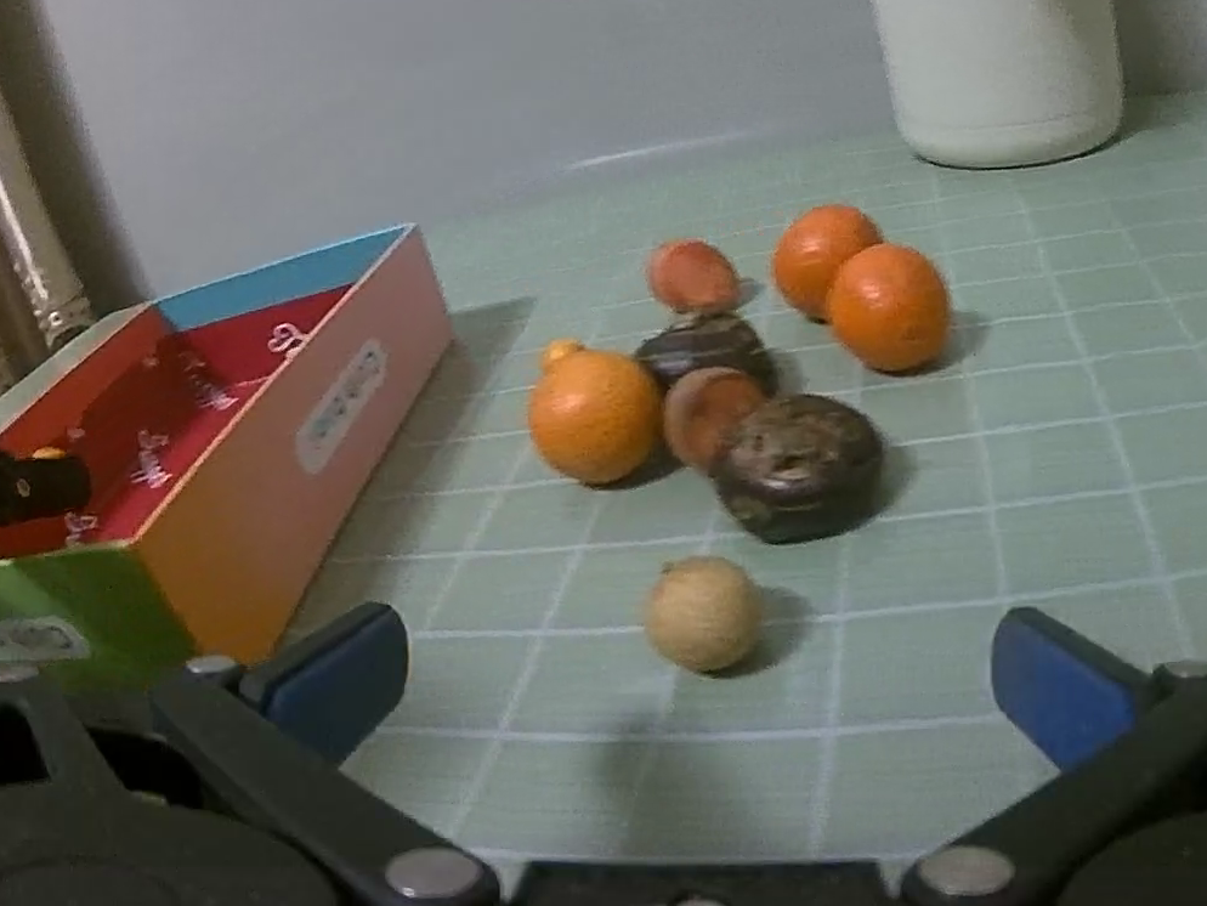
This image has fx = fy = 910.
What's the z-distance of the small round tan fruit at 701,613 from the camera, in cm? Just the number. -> 18.2
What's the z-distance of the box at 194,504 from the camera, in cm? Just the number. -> 21.0
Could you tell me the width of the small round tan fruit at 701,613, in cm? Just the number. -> 2.4
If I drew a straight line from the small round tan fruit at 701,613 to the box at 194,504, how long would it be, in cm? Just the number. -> 13.6
